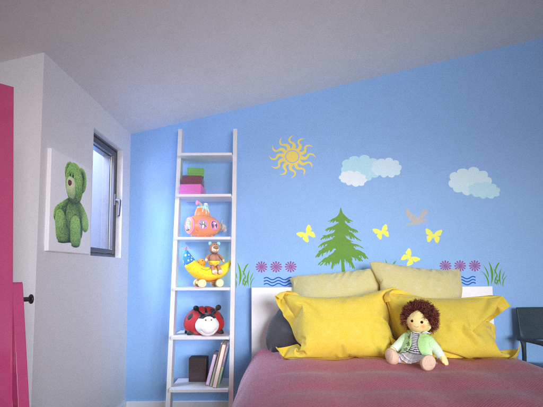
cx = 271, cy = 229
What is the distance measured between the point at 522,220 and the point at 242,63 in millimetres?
2097

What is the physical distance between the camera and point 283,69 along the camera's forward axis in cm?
274

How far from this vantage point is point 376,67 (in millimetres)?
3040

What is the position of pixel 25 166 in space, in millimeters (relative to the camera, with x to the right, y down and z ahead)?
(-1017, -262, 1943)

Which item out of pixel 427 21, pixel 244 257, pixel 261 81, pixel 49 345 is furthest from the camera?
pixel 244 257

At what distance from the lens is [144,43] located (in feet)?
6.89

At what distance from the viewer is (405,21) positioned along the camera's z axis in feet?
8.19

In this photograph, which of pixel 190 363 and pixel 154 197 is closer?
pixel 190 363

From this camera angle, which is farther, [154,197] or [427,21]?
[154,197]

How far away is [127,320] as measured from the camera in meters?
3.08

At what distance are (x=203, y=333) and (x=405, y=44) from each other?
209 centimetres

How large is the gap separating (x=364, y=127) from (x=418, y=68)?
0.56 m

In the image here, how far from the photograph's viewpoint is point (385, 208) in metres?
3.14

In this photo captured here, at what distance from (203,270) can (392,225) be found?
1.28 meters

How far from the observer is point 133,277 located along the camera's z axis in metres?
3.11

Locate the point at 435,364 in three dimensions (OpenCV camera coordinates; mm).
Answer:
(773, 639, 2211)

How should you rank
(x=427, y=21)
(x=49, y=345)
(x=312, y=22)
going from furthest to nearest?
(x=427, y=21)
(x=312, y=22)
(x=49, y=345)

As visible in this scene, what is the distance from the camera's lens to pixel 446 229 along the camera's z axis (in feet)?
10.3

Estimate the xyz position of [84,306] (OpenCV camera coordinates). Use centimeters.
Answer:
(-95, 39, 239)

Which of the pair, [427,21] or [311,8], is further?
[427,21]

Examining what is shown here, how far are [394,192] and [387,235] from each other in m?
0.29

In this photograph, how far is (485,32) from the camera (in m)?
2.90

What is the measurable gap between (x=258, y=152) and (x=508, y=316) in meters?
1.97
